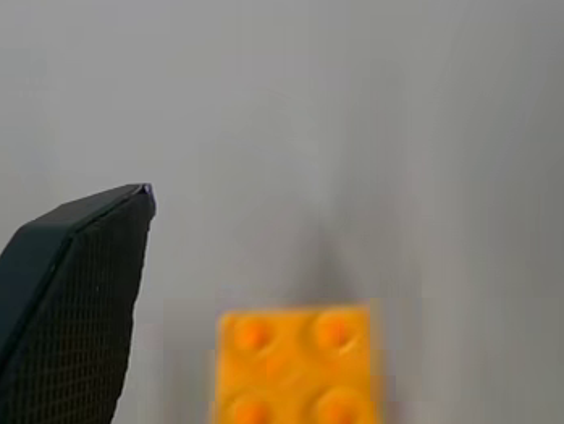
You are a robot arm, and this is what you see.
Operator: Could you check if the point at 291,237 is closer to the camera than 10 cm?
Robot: No.
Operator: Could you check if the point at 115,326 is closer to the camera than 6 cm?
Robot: No.
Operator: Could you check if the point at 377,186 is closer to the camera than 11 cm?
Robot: No.
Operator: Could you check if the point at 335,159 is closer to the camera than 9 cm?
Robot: No.
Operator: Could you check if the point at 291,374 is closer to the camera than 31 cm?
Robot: Yes.
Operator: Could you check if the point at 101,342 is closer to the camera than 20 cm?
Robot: Yes.
